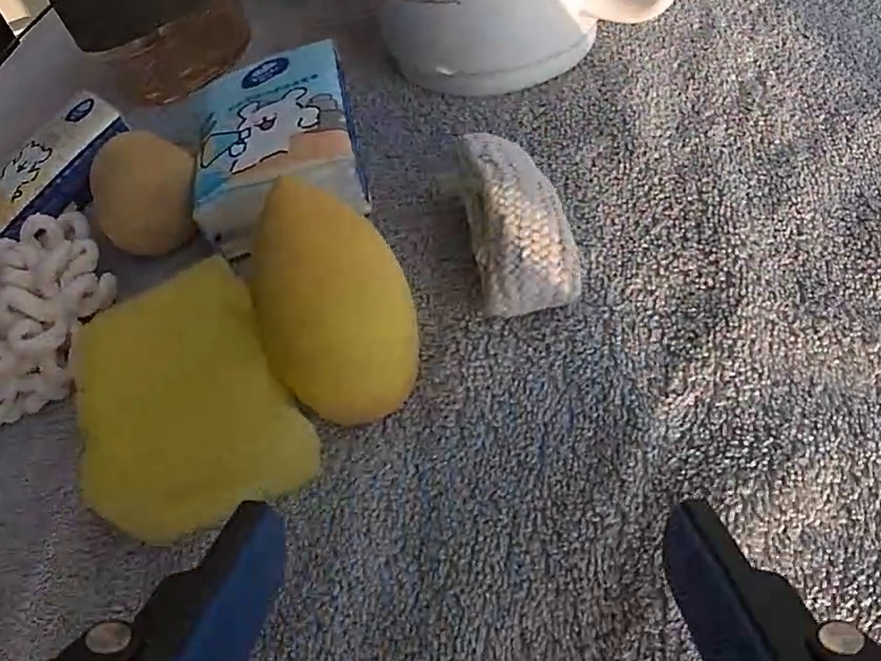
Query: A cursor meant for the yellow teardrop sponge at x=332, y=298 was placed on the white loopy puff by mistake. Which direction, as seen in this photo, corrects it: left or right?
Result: Right.
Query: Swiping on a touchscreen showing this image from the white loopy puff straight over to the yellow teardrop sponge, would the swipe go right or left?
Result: Right.
